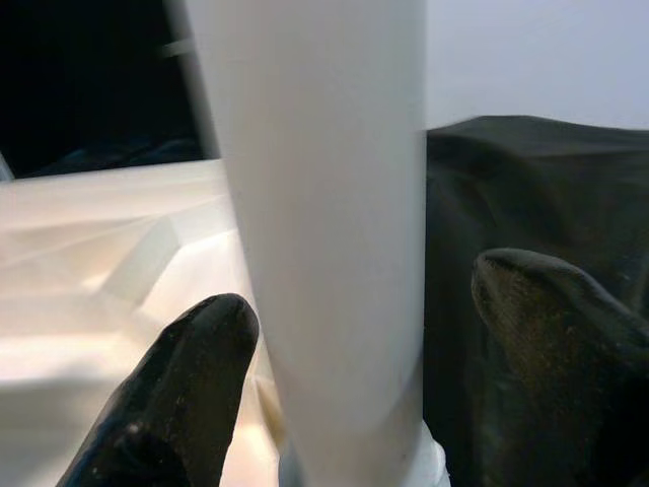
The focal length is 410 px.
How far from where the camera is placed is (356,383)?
0.294 ft

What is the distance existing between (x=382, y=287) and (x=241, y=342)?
1.25 inches

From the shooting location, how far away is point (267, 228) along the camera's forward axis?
76mm

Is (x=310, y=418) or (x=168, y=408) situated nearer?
(x=168, y=408)

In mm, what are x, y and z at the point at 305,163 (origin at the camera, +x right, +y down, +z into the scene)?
(-3, -12, 68)

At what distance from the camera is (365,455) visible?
102mm

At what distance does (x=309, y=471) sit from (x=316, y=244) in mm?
65

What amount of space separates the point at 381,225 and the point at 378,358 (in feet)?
0.102

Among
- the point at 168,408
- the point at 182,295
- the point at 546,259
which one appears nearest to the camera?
the point at 168,408

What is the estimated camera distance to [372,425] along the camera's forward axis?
0.317 feet

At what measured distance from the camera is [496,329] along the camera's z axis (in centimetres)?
9.0

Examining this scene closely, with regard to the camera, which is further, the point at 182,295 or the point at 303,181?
the point at 182,295

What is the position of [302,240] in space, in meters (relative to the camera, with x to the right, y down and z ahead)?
(-0.004, 0.000, 0.075)

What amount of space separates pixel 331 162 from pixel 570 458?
0.200 ft

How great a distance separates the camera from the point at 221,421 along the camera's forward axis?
77 mm

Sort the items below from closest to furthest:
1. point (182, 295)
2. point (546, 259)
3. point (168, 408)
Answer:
1. point (168, 408)
2. point (546, 259)
3. point (182, 295)

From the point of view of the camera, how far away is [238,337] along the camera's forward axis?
0.280 feet

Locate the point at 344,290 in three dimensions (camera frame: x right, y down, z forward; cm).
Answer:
(0.4, 1.0, 7.9)

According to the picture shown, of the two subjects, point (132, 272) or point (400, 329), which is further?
point (132, 272)

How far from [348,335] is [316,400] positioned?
0.020 meters

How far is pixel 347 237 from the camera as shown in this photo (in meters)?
0.074

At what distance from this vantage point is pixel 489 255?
97 mm
